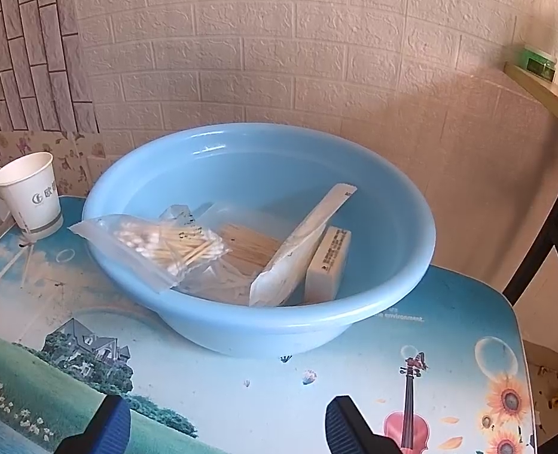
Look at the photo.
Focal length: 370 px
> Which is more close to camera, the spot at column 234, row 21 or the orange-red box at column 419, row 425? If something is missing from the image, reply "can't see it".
can't see it
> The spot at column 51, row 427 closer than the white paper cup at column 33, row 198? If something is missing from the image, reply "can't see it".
yes
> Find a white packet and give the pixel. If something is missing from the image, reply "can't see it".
column 299, row 252
